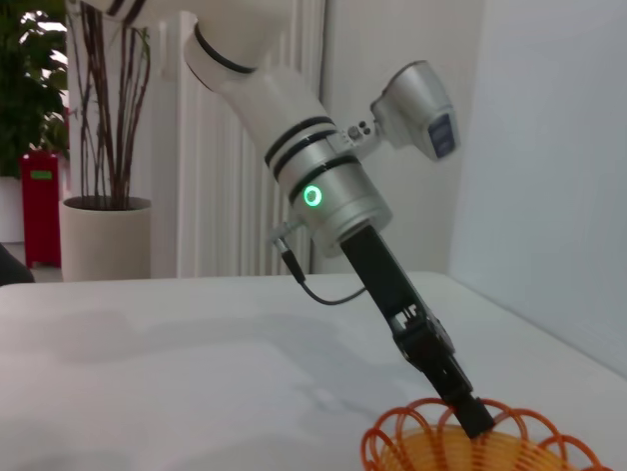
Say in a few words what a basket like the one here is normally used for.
holding fruit or small items
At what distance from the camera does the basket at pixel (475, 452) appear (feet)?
1.2
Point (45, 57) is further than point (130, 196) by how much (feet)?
1.4
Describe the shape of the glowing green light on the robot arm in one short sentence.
The green light is shaped like a ring.
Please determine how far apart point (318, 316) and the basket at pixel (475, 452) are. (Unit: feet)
1.1
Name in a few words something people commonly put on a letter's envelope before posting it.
a postage stamp
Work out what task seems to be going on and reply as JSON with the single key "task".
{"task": "a robot arm is reaching its gripper into an orange basket on a white table"}
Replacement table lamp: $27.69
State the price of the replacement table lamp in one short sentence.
The replacement table lamp costs $27.69.
